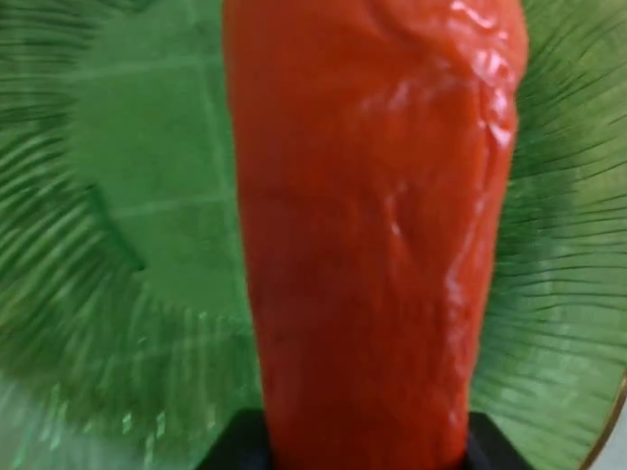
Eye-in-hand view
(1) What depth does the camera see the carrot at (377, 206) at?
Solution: ~0.081 m
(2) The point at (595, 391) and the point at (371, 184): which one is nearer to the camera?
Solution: the point at (371, 184)
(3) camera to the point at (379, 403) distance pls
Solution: ~0.086 m
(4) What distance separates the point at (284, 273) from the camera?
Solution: ~0.085 m
